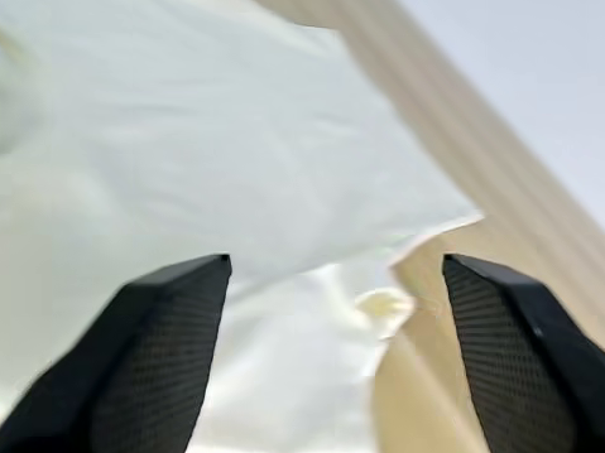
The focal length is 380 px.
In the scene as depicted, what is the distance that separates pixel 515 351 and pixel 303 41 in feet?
1.356

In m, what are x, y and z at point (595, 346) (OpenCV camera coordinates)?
(0.046, 0.019, 0.060)

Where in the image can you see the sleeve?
(307,329)

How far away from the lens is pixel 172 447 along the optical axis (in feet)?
0.233

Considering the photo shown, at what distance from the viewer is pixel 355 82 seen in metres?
0.434

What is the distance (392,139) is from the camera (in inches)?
16.30

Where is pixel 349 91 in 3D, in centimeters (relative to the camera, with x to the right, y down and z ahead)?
(5.1, -14.6, 42.0)

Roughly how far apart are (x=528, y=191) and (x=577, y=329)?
0.517 meters

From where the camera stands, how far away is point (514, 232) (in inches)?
17.52

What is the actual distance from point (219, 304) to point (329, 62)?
1.269 feet

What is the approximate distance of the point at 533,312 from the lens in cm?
6.5

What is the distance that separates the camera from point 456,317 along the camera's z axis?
0.094 meters

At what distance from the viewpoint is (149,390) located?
0.205ft

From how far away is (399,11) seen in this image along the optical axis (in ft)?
1.876

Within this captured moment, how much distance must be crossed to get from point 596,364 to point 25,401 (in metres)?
0.082
